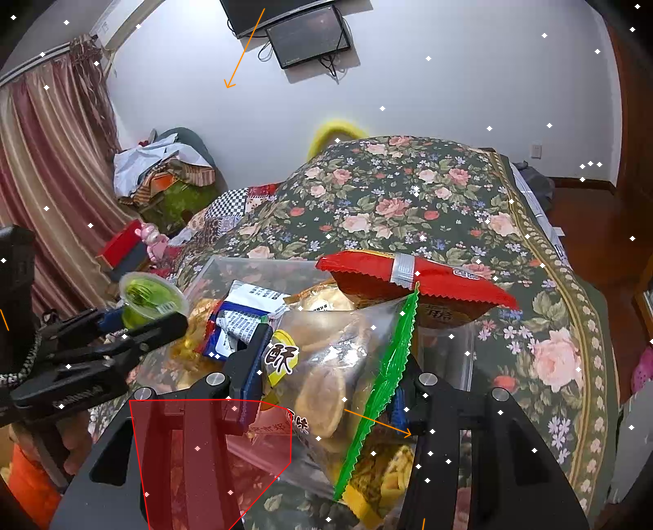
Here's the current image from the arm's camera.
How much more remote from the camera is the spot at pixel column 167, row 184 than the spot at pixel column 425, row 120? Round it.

0.2 m

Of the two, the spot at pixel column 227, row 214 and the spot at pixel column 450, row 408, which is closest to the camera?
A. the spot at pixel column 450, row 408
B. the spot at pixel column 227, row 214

A.

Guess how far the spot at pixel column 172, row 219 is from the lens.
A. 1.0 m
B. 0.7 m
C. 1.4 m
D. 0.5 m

C.

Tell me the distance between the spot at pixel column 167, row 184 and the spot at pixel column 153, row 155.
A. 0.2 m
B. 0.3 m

B.

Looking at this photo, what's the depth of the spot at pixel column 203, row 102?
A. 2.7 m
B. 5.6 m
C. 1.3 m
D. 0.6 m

C.

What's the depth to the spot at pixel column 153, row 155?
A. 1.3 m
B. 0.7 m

A.

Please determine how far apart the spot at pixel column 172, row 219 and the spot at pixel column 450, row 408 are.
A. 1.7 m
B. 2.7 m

A.

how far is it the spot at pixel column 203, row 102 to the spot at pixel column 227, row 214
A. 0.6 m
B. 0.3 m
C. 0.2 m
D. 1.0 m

D.

